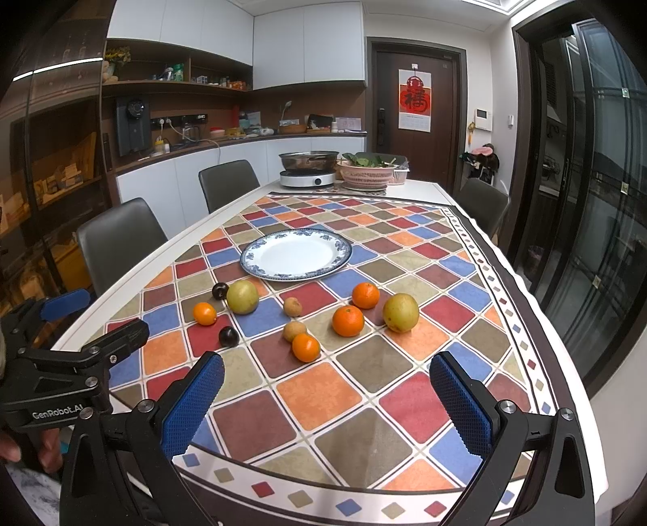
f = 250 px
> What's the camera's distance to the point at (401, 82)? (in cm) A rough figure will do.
about 183 centimetres
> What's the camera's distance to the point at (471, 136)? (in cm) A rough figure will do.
about 183 centimetres
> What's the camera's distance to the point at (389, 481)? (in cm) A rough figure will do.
about 16 centimetres
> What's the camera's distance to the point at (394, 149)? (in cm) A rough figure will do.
about 225 centimetres
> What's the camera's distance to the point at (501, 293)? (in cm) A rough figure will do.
about 38 centimetres
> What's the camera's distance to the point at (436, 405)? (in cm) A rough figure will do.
about 22 centimetres
